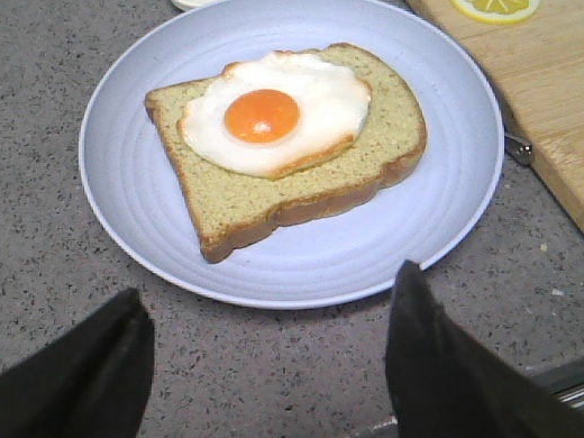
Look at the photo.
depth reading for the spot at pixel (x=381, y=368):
25.2 centimeters.
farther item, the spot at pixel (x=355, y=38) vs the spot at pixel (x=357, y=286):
The spot at pixel (x=355, y=38).
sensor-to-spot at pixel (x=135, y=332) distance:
10.1 centimeters.
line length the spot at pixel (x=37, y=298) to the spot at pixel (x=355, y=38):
24.3 centimeters.
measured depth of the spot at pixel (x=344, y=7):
35.6 centimeters.
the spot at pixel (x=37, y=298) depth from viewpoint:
27.6 centimeters.
